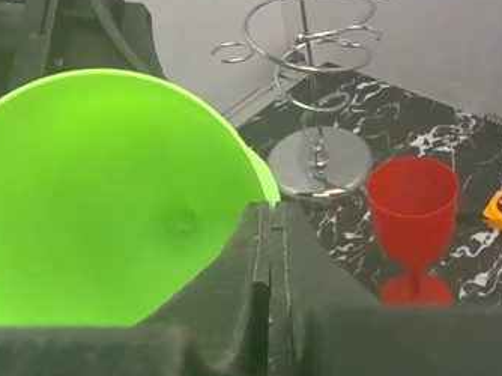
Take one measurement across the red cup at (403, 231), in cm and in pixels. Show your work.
Physical size ≈ 7.1 cm
Edges: (374, 231), (453, 231)
Size in pixels = 453 - 374 = 79 px
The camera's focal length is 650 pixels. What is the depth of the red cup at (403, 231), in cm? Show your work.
Depth = focal length · physical size / size in pixels = 650 · 7.1 / 79 = 58.4 cm
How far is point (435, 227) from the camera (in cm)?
58.5
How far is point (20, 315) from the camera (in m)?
0.165
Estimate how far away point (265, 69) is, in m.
1.133
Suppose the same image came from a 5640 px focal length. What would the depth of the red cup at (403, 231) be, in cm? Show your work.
Depth = focal length · physical size / size in pixels = 5640 · 7.1 / 79 = 506.9 cm
